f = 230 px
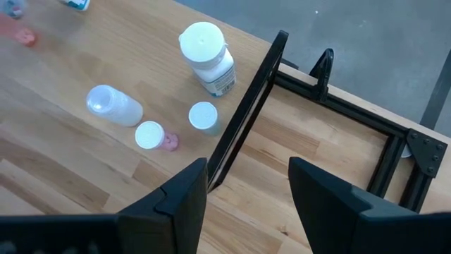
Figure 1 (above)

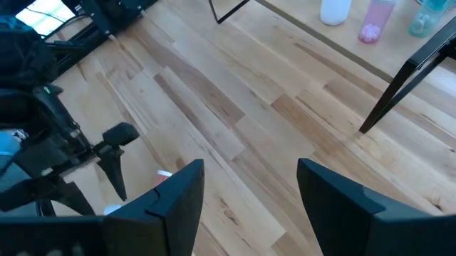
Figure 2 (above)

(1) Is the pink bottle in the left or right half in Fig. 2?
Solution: right
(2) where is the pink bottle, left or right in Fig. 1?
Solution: left
